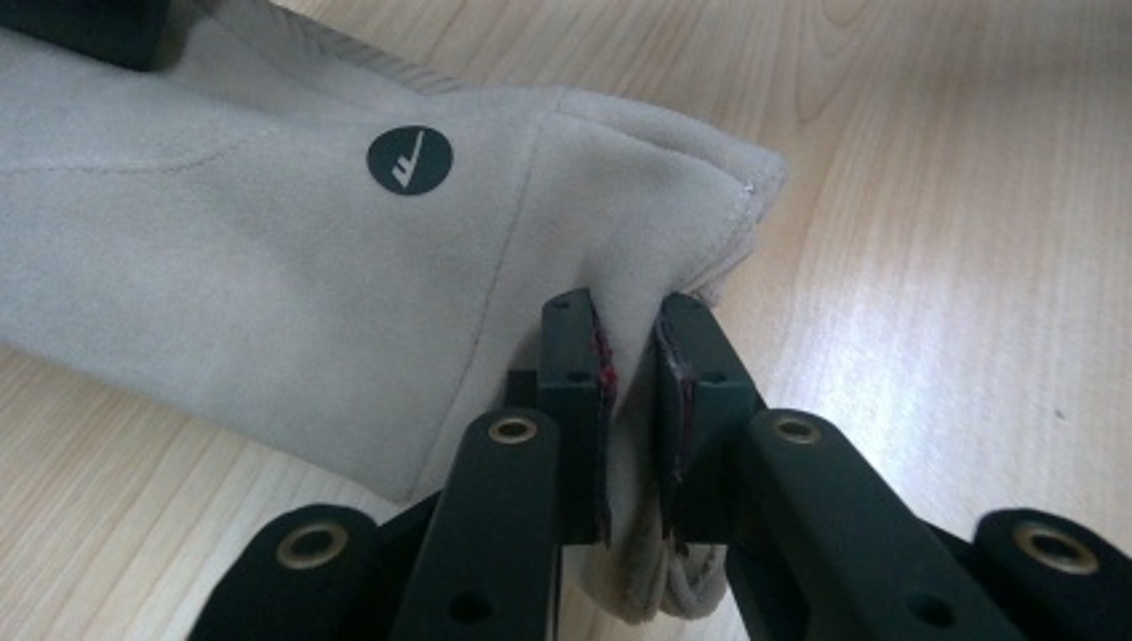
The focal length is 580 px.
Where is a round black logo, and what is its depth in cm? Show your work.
Location: (409, 150)
Edges: (367, 160), (452, 160)
Span in pixels = 452 − 367 = 85 px
Real span ≈ 1.9 cm
Distance = focal length × real span / span in pixels = 580 × 1.9 / 85 = 13.0 cm
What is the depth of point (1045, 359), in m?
0.148
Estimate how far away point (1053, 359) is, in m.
0.148
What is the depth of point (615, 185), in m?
0.125
